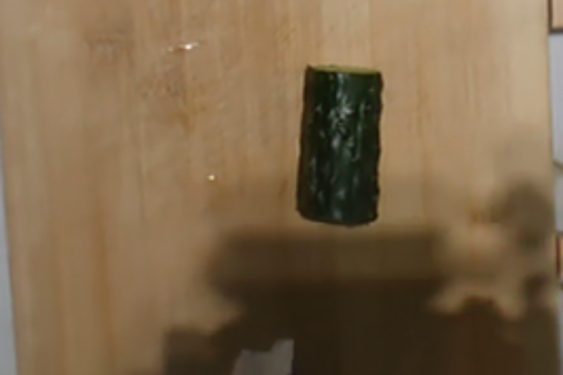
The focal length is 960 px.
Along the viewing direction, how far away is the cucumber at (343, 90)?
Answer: 37.9 cm
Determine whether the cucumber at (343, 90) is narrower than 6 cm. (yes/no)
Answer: yes
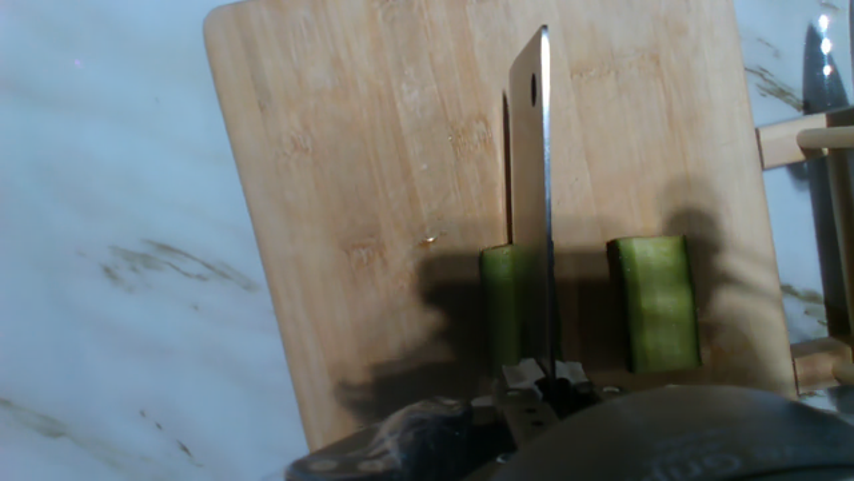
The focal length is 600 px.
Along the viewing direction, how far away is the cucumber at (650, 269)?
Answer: 26.3 cm
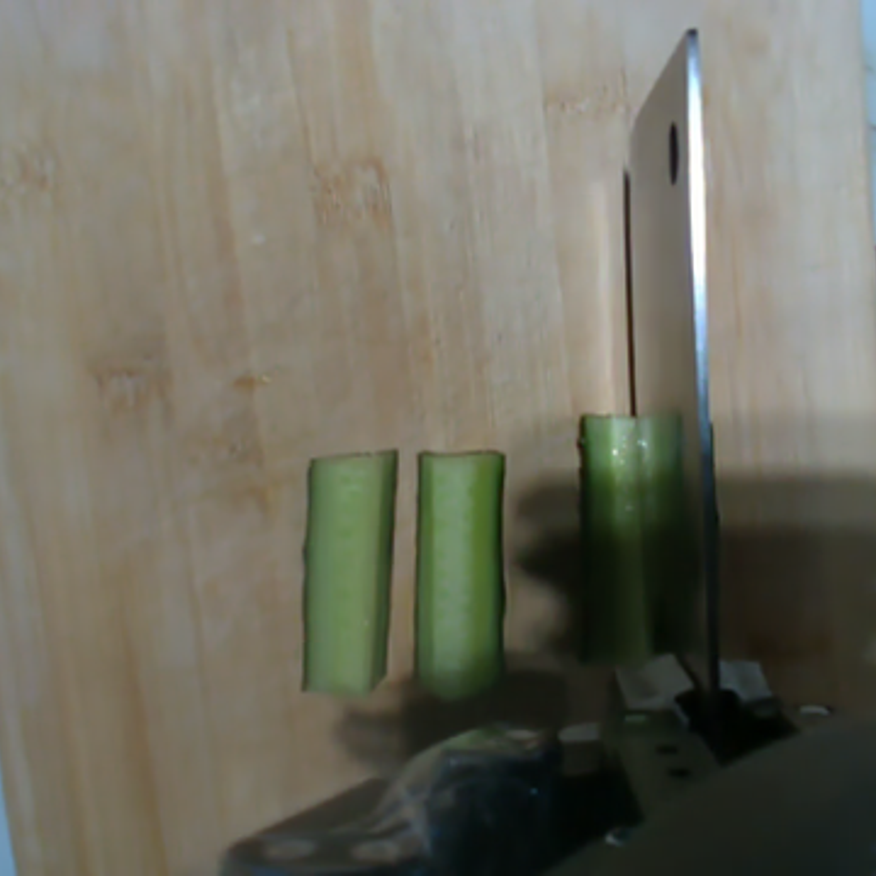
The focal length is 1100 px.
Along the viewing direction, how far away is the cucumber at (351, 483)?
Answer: 27.3 cm
